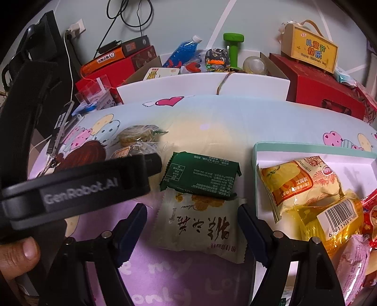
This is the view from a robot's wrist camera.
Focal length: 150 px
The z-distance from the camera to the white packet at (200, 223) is 11.9 centimetres.
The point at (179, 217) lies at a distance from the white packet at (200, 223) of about 2.1 centimetres.
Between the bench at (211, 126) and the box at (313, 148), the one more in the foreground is the box.
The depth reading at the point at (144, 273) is 11.0 centimetres.
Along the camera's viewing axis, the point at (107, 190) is 6.3 centimetres out.
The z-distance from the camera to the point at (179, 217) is 12.9 centimetres.
